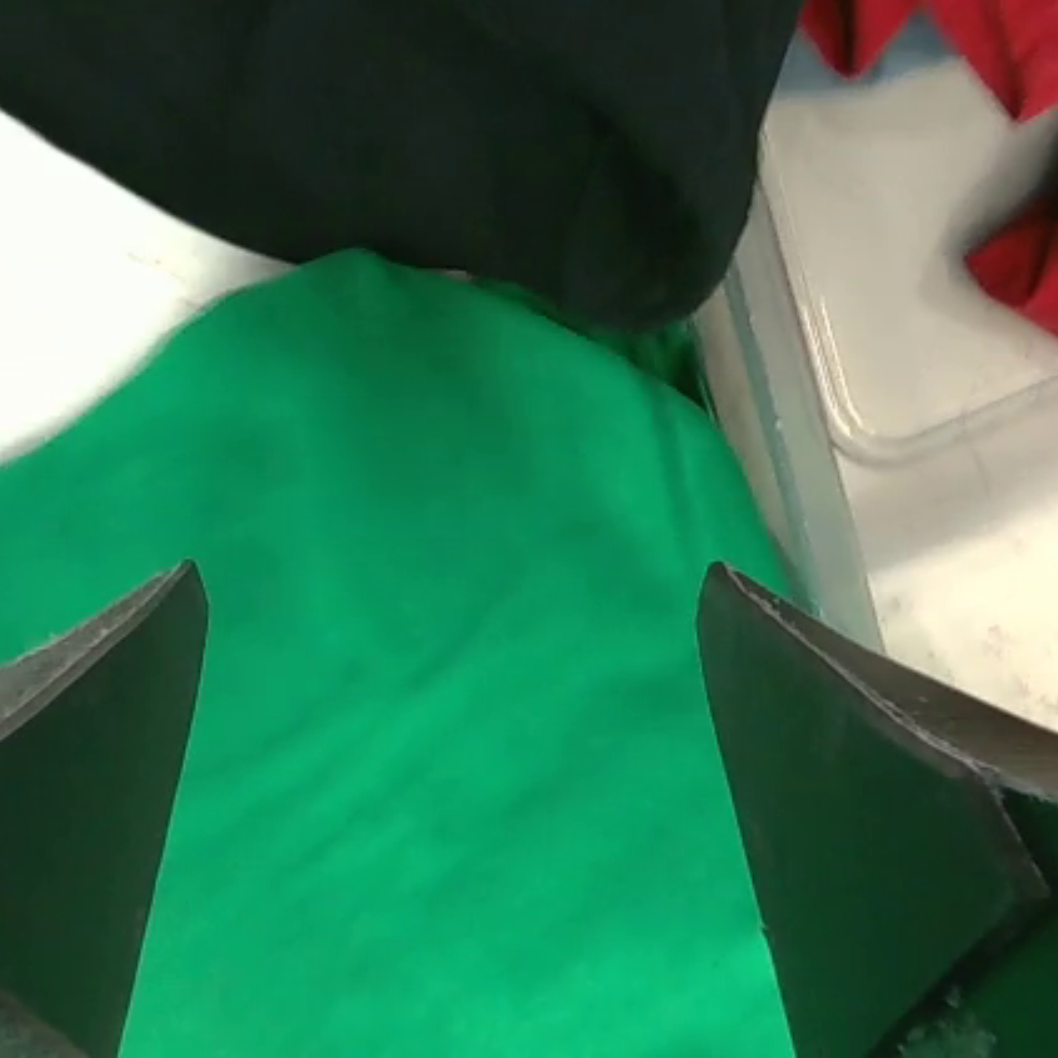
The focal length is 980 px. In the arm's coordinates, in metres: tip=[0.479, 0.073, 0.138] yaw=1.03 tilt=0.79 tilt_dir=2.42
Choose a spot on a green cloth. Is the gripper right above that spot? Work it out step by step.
Green cloth: at (457, 833)
Going straight down, the gripper lands at: (375, 501)
Error right in the picture ≈ 0.022 m
Error up in the picture ≈ -0.097 m
Picture right, in the arm's axes = (cos(yaw), sin(yaw)) = (cos(1.03), sin(1.03)) = (0.515, 0.857)
Picture up, in the arm's axes = (-sin(yaw), cos(yaw)) = (-0.857, 0.515)
Move = error right × picture right + error up × picture up = 0.022 × (0.515, 0.857) + (-0.097) × (-0.857, 0.515) = (0.094, -0.031) m
Goal = tip + move = (0.479, 0.073) + (0.094, -0.031) = (0.573, 0.042) m
Distance to move = √(0.094² + (-0.031)²) = 0.099 m
Lined up (within 0.02 m)? 0.099 ≥ 0.02, so no
